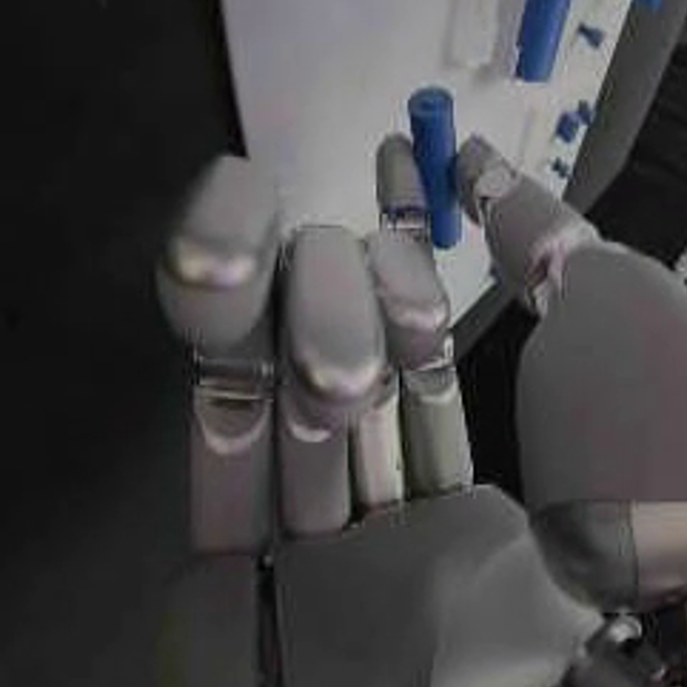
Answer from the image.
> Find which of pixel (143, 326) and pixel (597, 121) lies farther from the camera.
pixel (597, 121)
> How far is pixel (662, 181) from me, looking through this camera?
1049 millimetres
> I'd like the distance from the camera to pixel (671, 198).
1014 millimetres
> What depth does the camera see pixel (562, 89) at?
255 millimetres
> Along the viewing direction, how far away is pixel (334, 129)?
162 millimetres
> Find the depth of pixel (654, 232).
970 millimetres
